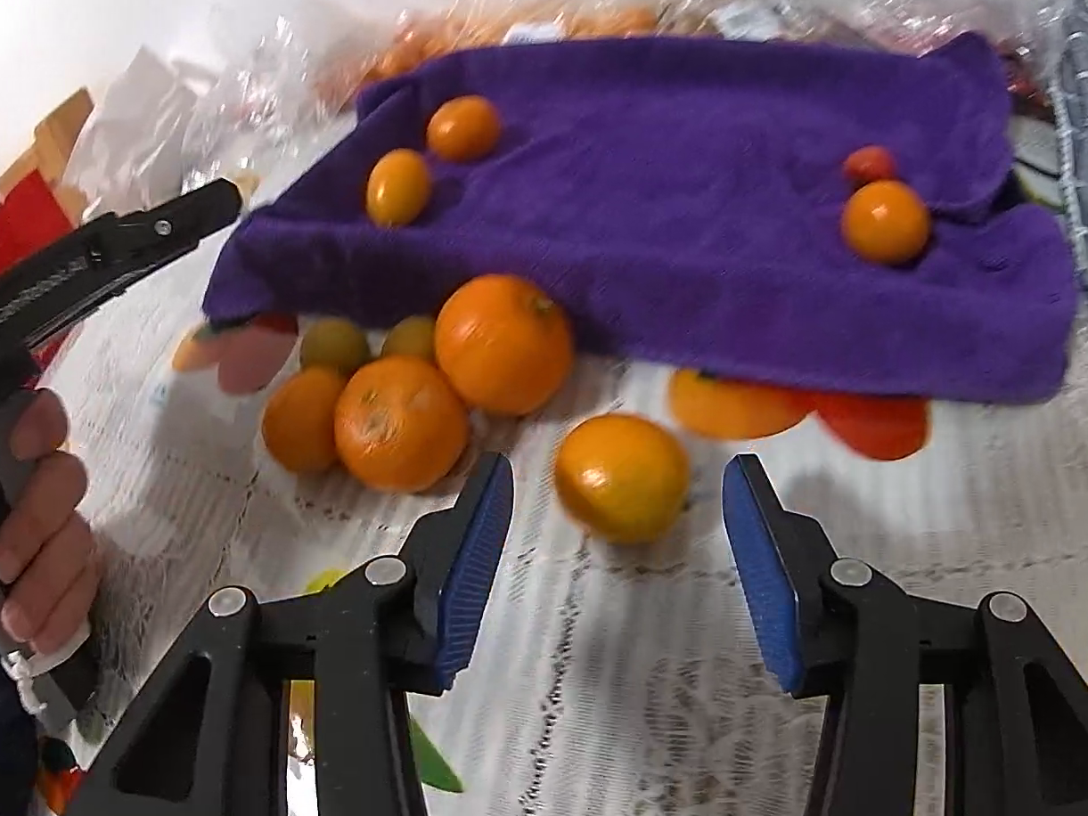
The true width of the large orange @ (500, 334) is 4.2 cm.
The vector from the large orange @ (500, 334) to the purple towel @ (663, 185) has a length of 12.4 cm.
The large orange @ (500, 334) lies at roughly 14.9 cm from the camera.
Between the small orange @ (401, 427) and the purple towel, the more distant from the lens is the purple towel.
